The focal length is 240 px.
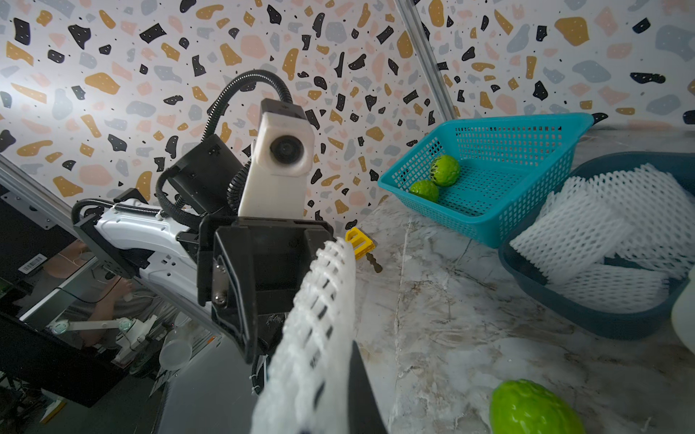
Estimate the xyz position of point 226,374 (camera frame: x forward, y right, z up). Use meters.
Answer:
(0.627, -0.299, -0.383)

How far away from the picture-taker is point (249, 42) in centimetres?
63.6

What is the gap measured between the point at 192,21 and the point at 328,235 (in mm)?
709

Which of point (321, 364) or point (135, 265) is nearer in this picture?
point (321, 364)

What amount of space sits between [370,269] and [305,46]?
1.941 feet

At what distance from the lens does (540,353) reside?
11.79 inches

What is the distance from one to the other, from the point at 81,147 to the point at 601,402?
100.9 centimetres

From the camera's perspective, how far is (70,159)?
58.5 cm

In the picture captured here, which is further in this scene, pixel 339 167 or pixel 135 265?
pixel 339 167

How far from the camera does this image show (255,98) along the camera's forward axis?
0.67 m

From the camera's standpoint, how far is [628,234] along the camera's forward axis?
272 millimetres

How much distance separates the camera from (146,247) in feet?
1.17

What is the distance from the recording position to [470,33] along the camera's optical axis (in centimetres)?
61.0

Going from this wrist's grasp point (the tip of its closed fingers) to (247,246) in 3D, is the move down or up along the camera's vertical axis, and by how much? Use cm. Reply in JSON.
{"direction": "up", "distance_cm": 3.2}

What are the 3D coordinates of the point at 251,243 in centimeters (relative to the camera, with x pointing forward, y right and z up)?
(15.5, -5.8, -1.7)

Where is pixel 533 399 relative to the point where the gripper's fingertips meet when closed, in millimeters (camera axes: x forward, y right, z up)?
(131, 176, -109)

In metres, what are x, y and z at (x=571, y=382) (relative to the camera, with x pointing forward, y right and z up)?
(0.268, 0.252, -0.172)

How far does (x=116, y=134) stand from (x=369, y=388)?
81.2cm

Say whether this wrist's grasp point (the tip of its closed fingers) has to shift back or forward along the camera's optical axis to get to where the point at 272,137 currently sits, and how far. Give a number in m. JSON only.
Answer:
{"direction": "forward", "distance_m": 0.060}

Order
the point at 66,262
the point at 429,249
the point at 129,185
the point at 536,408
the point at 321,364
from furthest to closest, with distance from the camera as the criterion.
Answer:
the point at 66,262
the point at 129,185
the point at 429,249
the point at 536,408
the point at 321,364

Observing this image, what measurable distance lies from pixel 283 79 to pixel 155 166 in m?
0.41

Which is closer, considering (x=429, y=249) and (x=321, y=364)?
(x=321, y=364)

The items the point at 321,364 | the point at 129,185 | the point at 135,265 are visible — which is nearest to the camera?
the point at 321,364

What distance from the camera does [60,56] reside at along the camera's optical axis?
0.54 m

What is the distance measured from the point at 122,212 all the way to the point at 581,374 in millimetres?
603

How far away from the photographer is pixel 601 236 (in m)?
0.28

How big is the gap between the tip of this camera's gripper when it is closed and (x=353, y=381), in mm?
25
